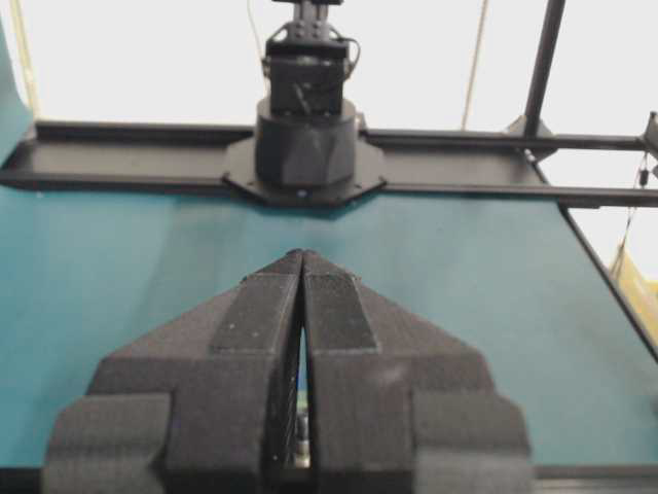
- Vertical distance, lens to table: 32.3 centimeters
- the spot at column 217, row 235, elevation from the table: 0.0 centimeters
